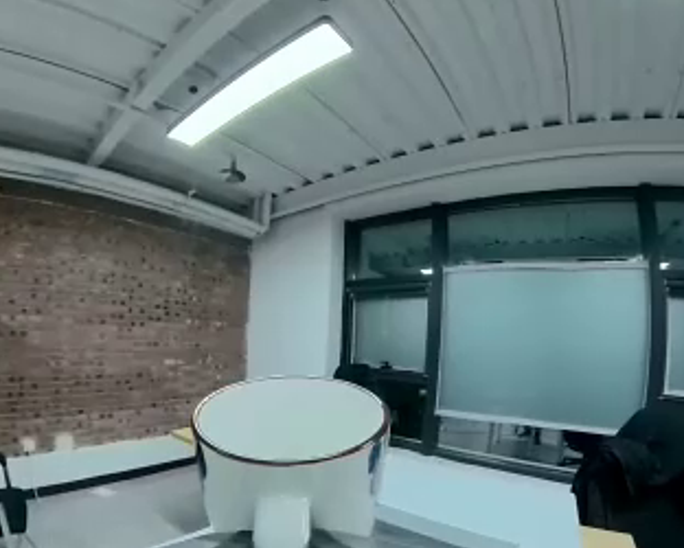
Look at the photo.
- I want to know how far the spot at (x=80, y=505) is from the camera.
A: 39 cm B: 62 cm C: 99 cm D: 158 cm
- D
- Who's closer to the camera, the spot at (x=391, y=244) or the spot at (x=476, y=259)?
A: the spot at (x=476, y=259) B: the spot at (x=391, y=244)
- A
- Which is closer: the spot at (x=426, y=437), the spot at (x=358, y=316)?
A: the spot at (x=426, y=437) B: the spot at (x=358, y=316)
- A
